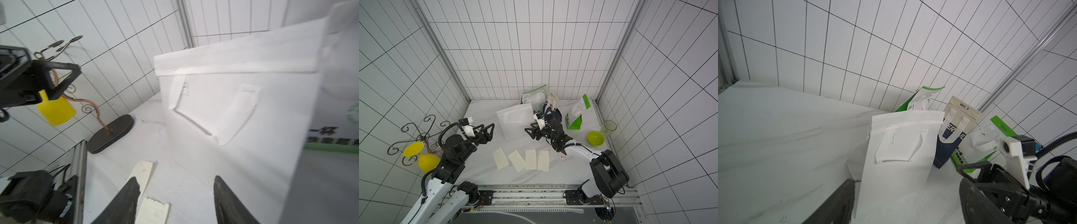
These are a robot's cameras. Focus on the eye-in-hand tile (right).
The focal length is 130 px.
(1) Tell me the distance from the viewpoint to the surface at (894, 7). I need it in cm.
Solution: 43.8 centimeters.
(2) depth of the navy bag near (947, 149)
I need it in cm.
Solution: 49.4 centimeters.
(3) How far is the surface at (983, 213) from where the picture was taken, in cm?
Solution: 6.5 centimeters.
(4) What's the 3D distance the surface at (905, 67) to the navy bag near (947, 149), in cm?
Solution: 37.6 centimeters.
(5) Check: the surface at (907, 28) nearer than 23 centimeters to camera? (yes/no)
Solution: No.
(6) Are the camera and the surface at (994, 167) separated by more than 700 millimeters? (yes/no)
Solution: No.
